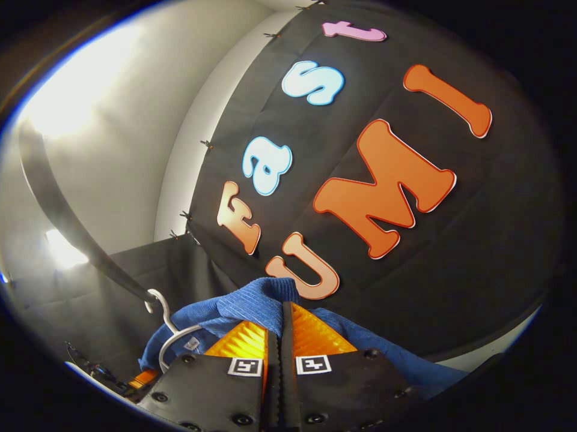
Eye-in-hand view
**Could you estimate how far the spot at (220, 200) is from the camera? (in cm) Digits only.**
91.5

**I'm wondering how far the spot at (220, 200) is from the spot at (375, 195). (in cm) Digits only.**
71.3

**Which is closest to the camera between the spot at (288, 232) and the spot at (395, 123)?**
spot at (395, 123)

